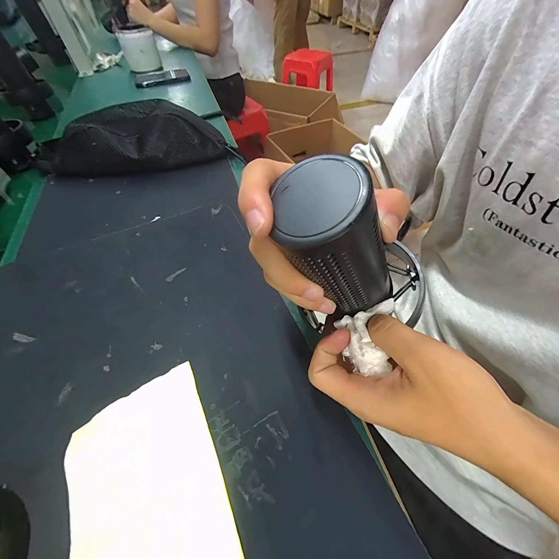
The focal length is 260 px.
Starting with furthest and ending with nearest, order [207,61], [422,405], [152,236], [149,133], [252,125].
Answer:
1. [252,125]
2. [207,61]
3. [149,133]
4. [152,236]
5. [422,405]

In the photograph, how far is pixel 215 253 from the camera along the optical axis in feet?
1.059

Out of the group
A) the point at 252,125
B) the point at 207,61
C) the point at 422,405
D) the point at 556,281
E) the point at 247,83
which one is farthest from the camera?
the point at 247,83

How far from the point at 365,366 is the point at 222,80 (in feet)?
4.419

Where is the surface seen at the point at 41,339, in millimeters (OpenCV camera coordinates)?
(-239, 60, 261)

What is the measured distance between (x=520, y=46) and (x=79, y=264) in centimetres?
45.0

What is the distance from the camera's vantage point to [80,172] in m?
0.436

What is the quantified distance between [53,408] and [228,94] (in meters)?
1.319

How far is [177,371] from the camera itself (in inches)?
9.21

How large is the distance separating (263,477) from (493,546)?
0.959 ft

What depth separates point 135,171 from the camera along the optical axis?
1.427 ft

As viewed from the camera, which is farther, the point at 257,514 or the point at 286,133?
the point at 286,133

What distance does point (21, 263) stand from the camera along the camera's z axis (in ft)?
1.037

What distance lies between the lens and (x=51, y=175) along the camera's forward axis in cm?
44.4

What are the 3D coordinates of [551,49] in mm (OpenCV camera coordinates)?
(171, -145, 164)

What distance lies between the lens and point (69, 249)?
0.332 meters

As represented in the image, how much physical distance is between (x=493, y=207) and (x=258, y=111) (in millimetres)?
1416

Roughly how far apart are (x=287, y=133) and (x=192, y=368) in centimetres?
145.6

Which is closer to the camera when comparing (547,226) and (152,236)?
(547,226)

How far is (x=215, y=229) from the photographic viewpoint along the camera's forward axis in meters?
0.346

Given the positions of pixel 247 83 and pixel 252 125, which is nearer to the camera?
pixel 252 125

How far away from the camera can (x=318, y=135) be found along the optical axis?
4.866 ft

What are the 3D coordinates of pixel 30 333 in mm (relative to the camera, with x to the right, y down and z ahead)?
(-252, 54, 263)
